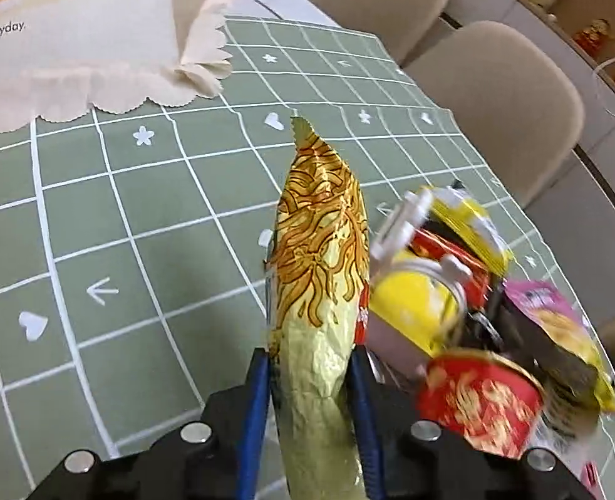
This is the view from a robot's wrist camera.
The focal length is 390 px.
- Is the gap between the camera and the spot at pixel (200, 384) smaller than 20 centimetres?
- Yes.
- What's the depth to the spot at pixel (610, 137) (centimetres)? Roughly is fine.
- The depth is 70 centimetres.
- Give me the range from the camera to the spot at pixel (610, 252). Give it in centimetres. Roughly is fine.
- Roughly 77 centimetres from the viewpoint.
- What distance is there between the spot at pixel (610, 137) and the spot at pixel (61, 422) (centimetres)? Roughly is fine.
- Around 109 centimetres.
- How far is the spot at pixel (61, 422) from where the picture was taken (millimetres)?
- About 124 millimetres from the camera.
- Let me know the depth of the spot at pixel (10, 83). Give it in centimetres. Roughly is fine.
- 18 centimetres.
